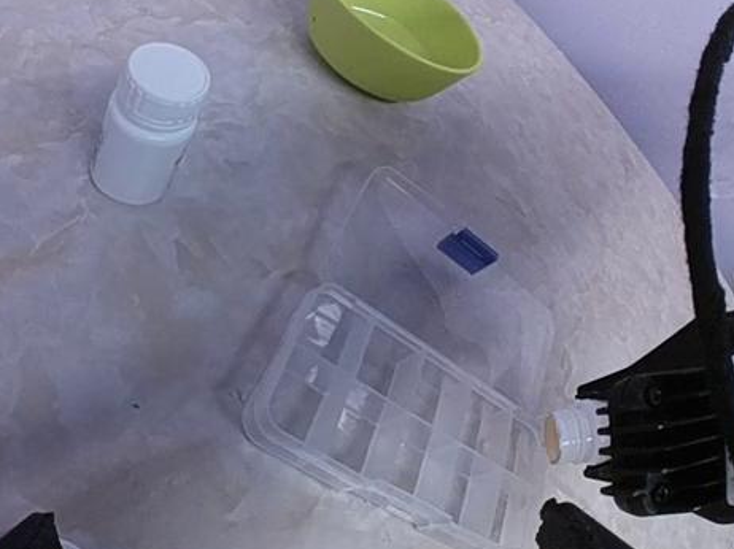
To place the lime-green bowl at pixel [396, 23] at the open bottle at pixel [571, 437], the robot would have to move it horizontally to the right in the image.
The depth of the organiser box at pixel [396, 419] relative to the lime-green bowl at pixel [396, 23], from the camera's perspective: closer.
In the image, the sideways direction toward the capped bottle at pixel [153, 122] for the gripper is left.
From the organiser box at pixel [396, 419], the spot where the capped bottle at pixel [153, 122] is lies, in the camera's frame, 87 mm left, 108 mm up and 42 mm back.
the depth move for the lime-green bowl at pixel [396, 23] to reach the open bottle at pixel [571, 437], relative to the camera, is closer
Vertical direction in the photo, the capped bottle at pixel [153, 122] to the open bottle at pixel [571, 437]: down.
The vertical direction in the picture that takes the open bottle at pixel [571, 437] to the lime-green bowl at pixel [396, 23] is up.
